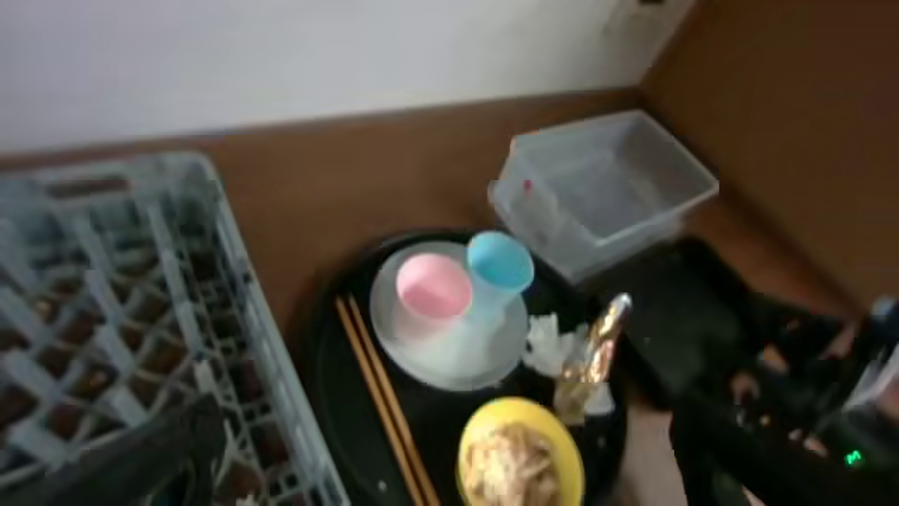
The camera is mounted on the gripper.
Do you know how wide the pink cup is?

Around 2.9 inches.

